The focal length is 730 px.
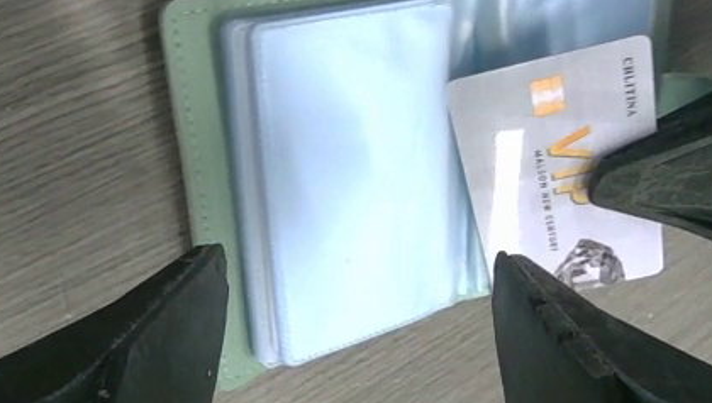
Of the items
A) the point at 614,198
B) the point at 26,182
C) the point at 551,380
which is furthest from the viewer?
the point at 614,198

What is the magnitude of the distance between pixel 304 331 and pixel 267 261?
0.99 inches

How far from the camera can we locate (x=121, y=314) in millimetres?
108

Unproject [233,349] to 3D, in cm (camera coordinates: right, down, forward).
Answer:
(-3.3, 4.0, 20.1)

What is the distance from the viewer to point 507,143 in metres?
0.203

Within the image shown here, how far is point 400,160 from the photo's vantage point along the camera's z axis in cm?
19.5

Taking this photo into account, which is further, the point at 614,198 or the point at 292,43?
the point at 614,198

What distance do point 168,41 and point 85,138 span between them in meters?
0.029

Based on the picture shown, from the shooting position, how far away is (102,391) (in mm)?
82

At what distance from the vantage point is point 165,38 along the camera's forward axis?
0.161m

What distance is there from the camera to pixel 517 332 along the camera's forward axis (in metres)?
0.122

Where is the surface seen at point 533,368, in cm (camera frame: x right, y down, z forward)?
(2.7, 2.5, 11.1)

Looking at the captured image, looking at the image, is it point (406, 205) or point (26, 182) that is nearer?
point (26, 182)

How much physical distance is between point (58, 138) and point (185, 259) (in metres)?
0.049

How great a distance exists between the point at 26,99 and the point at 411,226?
4.02 inches

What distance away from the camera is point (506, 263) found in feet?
0.443

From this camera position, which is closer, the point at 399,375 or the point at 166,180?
the point at 166,180

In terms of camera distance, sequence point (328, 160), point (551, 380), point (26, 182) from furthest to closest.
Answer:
point (328, 160) > point (26, 182) > point (551, 380)

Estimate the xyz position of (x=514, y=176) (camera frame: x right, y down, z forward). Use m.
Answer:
(0.045, -0.007, 0.208)

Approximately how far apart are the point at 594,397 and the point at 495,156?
0.128 m

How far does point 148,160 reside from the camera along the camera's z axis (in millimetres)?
174

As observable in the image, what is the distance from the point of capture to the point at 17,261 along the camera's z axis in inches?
6.63

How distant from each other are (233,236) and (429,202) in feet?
0.182
